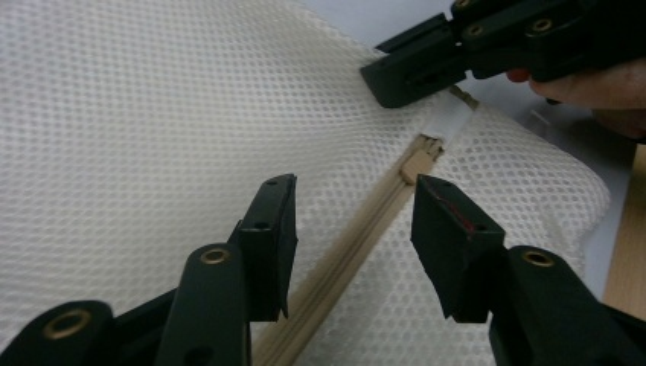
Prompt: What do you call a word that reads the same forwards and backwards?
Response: A word that reads the same in both directions is called a palindrome.

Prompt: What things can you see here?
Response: I can see white mesh fabric, a beige zipper, black gripper fingers, another black gripper and part of a person's hand.

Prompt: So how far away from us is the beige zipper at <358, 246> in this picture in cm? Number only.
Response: 15.3

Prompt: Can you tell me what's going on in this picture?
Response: Black gripper fingers are positioned around a zipper on a white mesh fabric item, with another black gripper and part of a hand at the upper right.

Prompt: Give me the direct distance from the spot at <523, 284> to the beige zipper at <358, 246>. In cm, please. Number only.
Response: 9.2

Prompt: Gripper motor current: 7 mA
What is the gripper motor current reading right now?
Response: 7 mA.

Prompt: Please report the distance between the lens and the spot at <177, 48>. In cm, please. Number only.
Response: 18.0

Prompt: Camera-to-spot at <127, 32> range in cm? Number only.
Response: 17.5

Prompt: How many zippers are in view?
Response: Just one.

